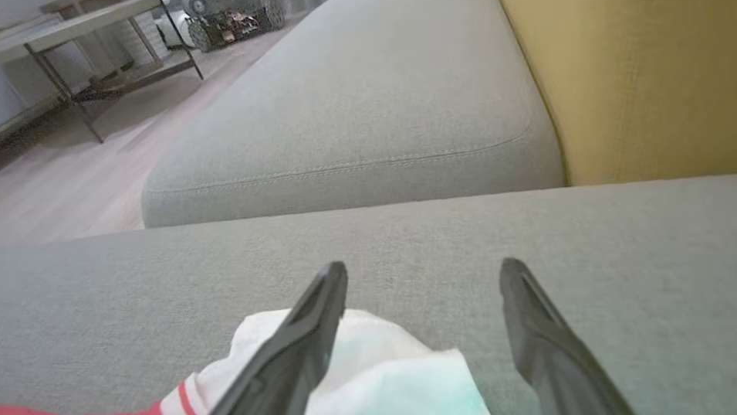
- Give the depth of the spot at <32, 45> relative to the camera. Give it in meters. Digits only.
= 1.714
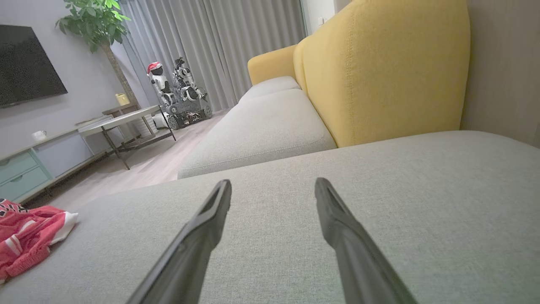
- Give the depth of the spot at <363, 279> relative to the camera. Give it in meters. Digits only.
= 0.061
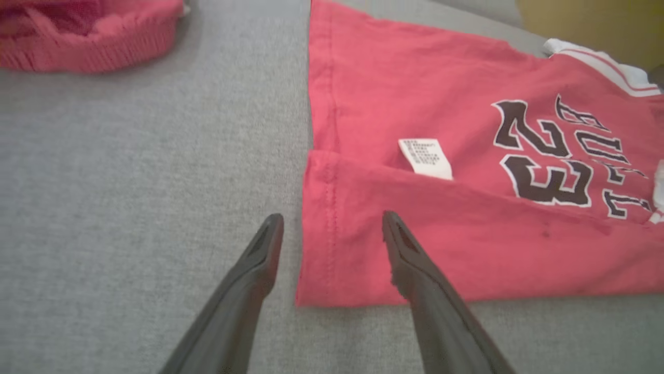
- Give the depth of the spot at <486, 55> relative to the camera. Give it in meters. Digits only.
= 0.236
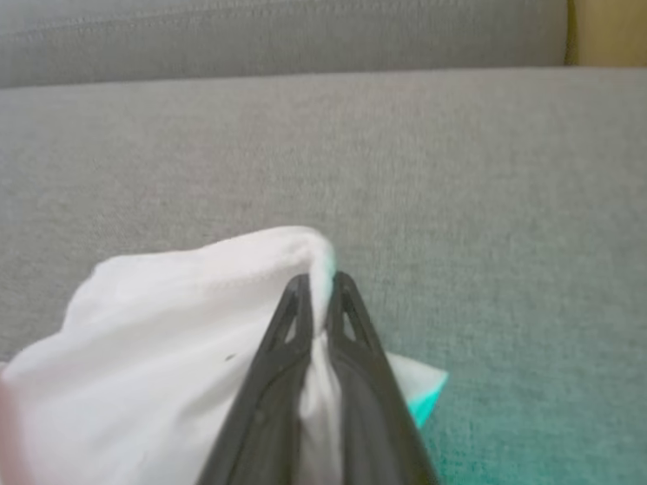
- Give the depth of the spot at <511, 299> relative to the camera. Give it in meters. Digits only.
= 0.123
